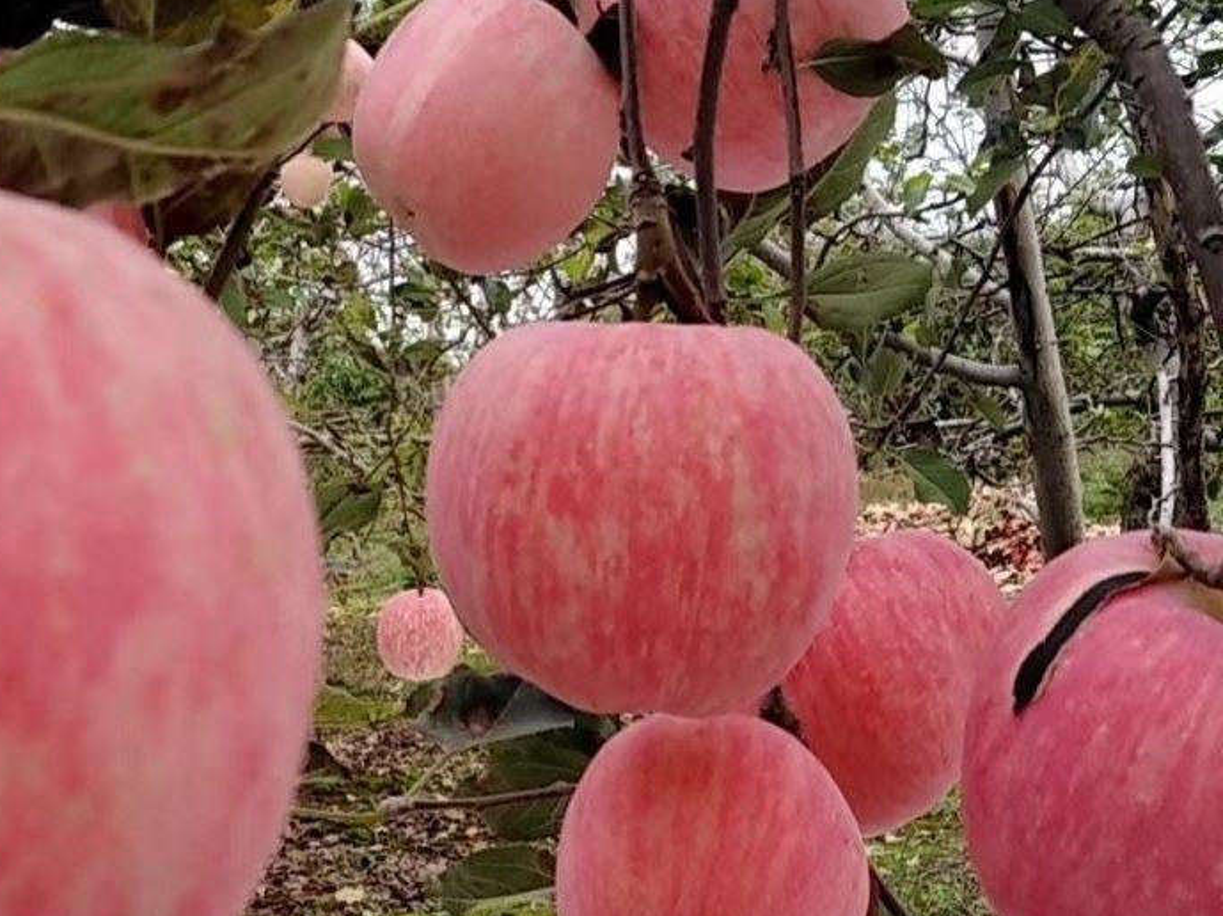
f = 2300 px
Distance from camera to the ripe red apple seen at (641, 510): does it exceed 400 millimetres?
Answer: Yes.
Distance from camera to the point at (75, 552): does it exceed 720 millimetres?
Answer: No.
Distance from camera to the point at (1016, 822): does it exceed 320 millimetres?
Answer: Yes.
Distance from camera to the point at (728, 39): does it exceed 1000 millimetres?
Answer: No.
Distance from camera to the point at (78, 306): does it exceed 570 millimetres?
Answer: No.
